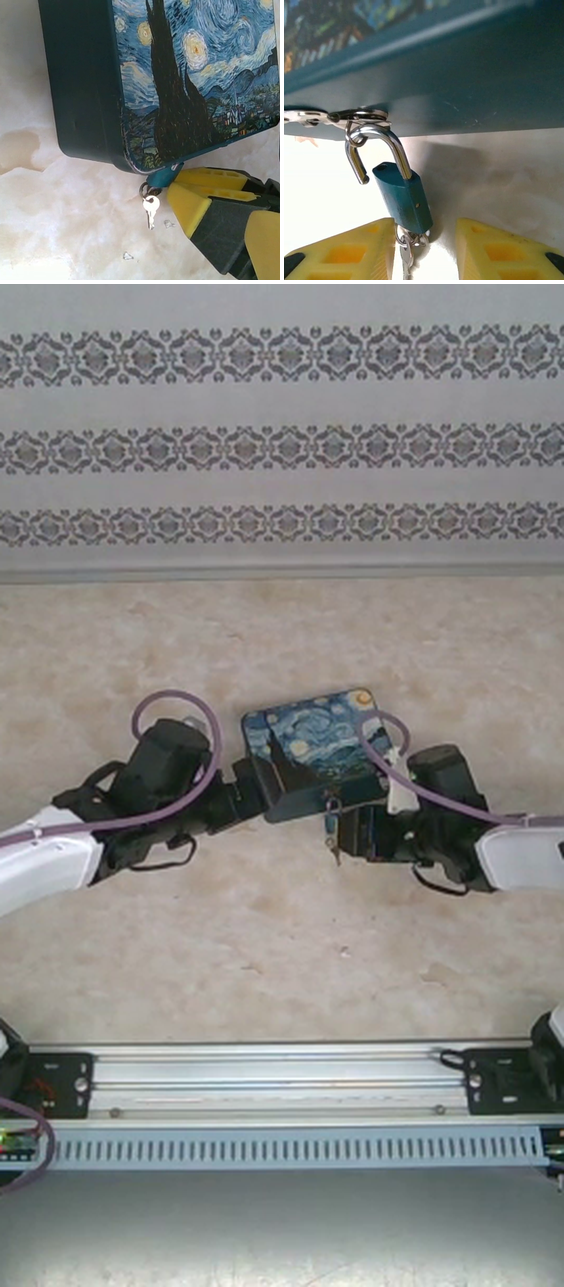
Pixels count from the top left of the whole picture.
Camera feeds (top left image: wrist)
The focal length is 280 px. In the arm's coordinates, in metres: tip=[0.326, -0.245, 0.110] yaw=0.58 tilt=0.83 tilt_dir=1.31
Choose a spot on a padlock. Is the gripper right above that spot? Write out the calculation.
Padlock: at (166, 176)
Spot straight below the gripper: (12, 185)
Gap right in the image ≈ 0.119 m
Gap up in the image ≈ -0.001 m
Image right, in the arm's axes = (cos(yaw), sin(yaw)) = (cos(0.58), sin(0.58)) = (0.836, 0.548)
Image up, in the arm's axes = (-sin(yaw), cos(yaw)) = (-0.548, 0.836)
Move = gap right × image right + gap up × image up = 0.119 × (0.836, 0.548) + (-0.001) × (-0.548, 0.836) = (0.100, 0.064) m
Goal = tip + move = (0.326, -0.245) + (0.100, 0.064) = (0.426, -0.181) m
Length of the move = √(0.100² + 0.064²) = 0.119 m
Lined up (within 0.02 m)? 0.119 ≥ 0.02, so no
